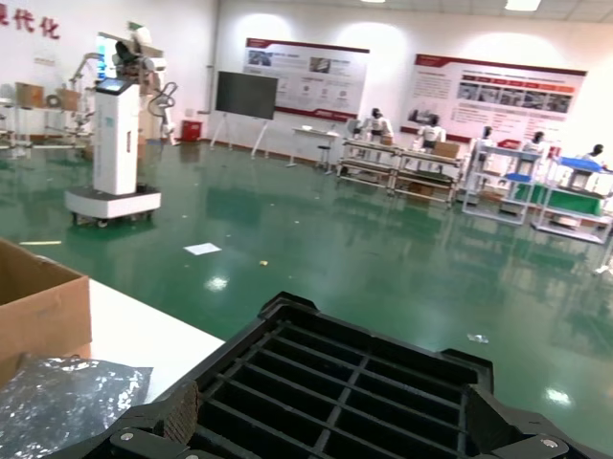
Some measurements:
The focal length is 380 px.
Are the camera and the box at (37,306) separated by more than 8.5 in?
Yes

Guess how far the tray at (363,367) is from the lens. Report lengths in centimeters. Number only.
53.1

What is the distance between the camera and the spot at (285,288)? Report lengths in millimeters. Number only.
2616

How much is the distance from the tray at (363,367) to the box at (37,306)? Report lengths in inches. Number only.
18.1

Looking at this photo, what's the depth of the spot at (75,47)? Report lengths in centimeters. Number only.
589.5

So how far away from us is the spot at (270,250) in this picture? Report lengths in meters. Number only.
3.251

